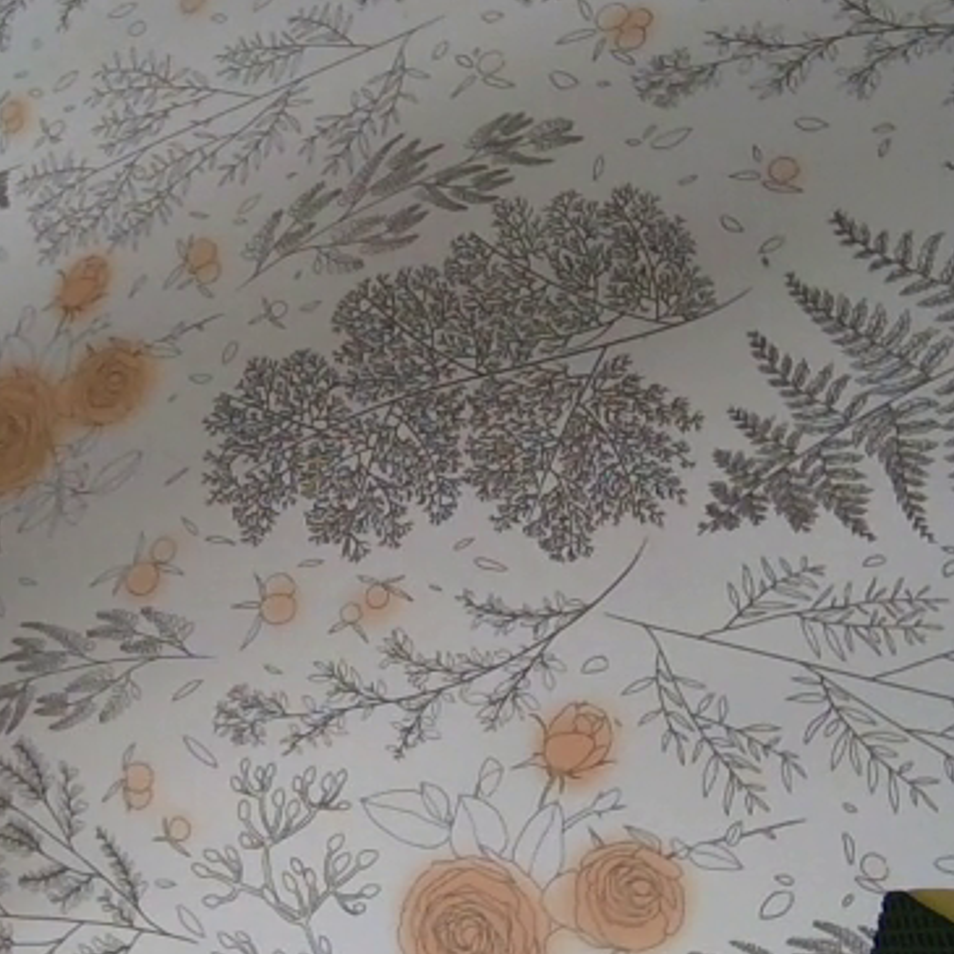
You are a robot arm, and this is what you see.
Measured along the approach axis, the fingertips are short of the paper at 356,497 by 20.7 centimeters.
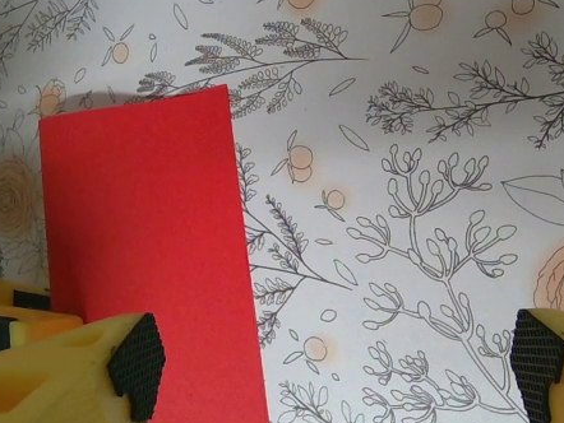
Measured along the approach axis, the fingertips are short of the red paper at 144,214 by 10.5 centimeters.
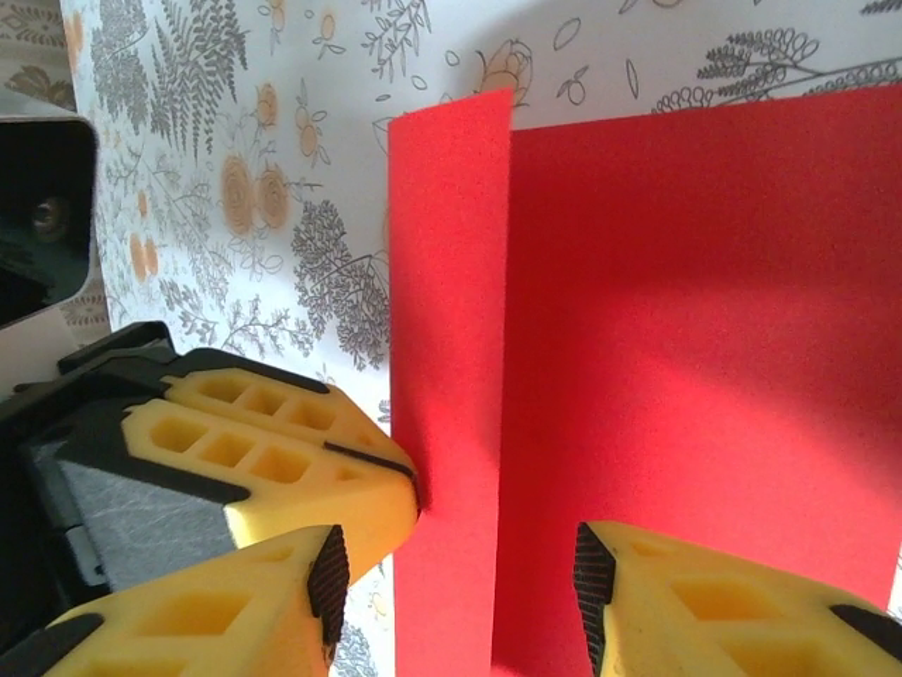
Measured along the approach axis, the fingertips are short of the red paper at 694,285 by 4.1 centimeters.
